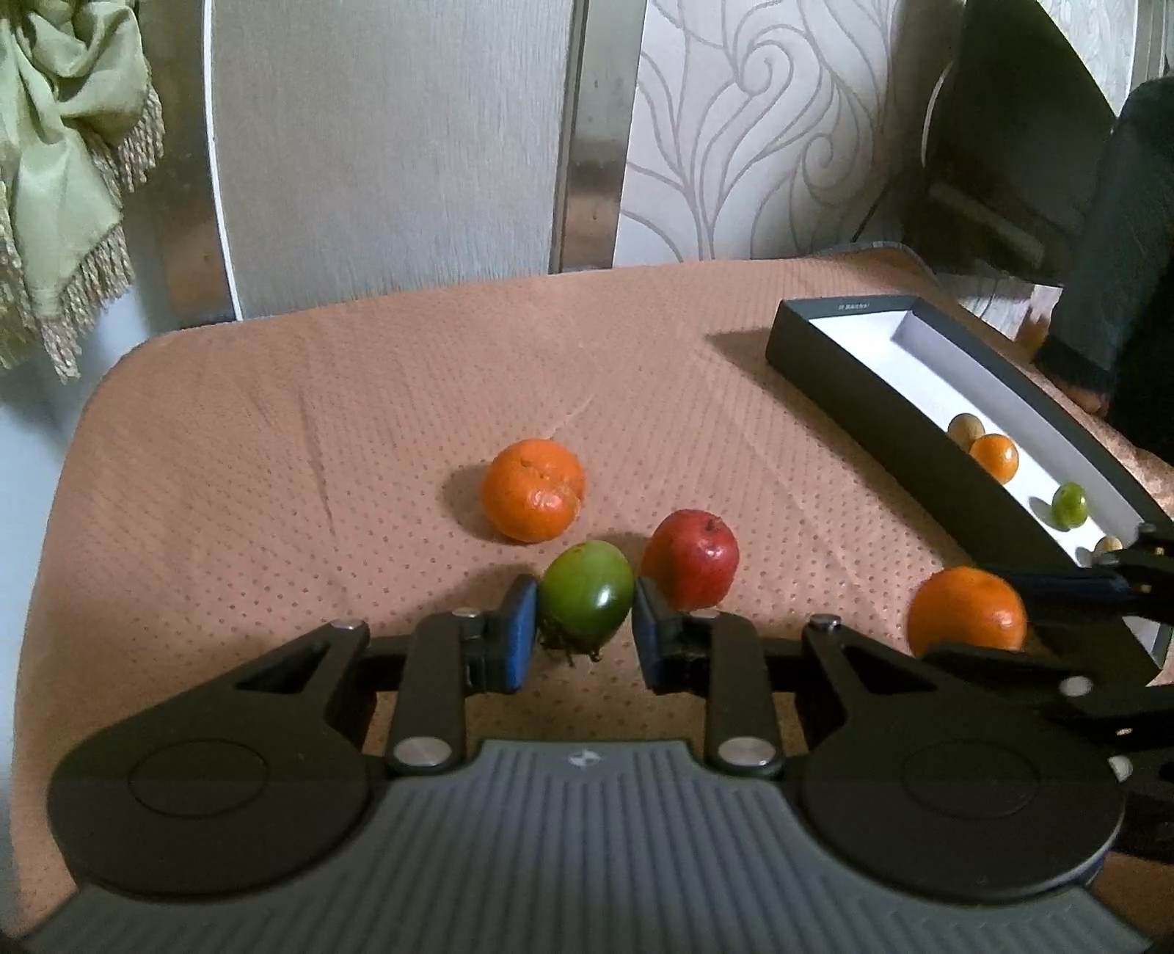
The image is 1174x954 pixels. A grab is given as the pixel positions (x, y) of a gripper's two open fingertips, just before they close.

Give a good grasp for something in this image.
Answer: [[454, 503], [611, 511]]

